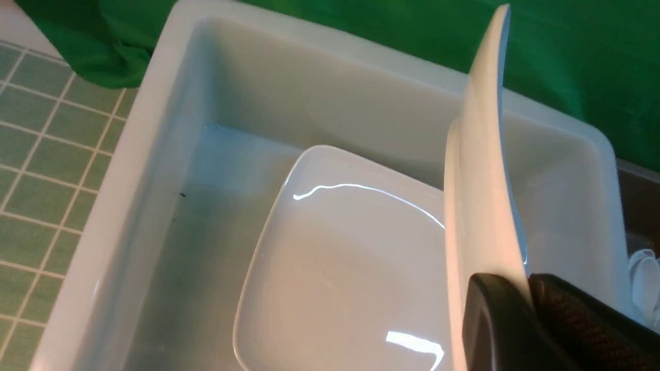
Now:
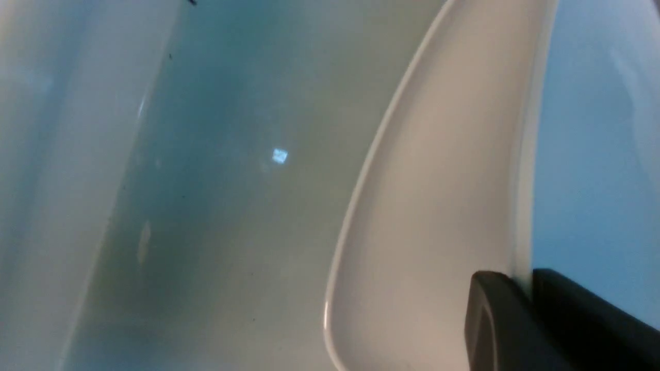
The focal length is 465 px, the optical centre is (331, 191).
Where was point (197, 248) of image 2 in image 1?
[191, 305]
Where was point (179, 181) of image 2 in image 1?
[182, 273]
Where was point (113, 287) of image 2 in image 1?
[150, 326]
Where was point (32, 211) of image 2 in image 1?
[116, 288]
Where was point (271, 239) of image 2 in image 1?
[230, 299]
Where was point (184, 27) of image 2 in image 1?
[184, 204]
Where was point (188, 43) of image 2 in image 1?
[186, 210]
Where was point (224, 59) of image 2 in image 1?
[203, 215]
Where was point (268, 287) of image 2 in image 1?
[229, 325]
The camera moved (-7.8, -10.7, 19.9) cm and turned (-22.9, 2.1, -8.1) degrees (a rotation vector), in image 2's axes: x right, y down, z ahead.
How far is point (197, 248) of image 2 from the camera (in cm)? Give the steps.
Same point in image 1: (191, 305)
Lens distortion: small
With the camera's turn undone = (191, 305) rotated by (22.9, -2.1, 8.1) degrees = (172, 95)
Parallax in y = 95 - 248 = -153 px
Pixels from centre = 95 - 191 = -96 px
Depth = (focal length × move down - pixels from centre × move ahead) / parallax = (465 × (-10.7) - (-96) × 19.9) / (-153) = (-4975.5 - (-1910.4)) / (-153) = -3065.1 / (-153) = 20.0 cm
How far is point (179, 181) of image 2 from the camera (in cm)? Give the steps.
Same point in image 1: (182, 273)
Lens distortion: small
With the camera's turn undone = (182, 273) rotated by (22.9, -2.1, 8.1) degrees = (163, 61)
Parallax in y = 61 - 181 = -120 px
Pixels from centre = 61 - 191 = -130 px
Depth = (focal length × move down - pixels from centre × move ahead) / parallax = (465 × (-10.7) - (-130) × 19.9) / (-120) = (-4975.5 - (-2587)) / (-120) = -2388.5 / (-120) = 19.9 cm
